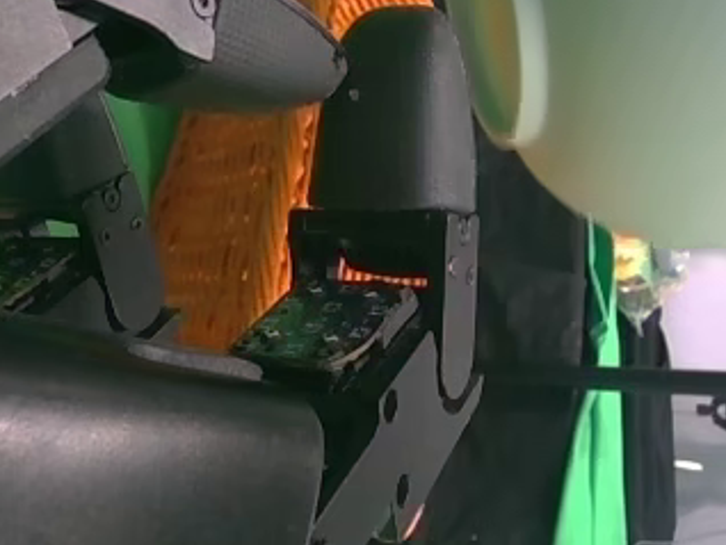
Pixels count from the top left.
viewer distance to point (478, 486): 919 millimetres
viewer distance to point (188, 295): 349 millimetres
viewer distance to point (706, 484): 1610 millimetres
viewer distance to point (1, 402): 74 millimetres
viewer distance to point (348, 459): 129 millimetres
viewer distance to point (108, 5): 107 millimetres
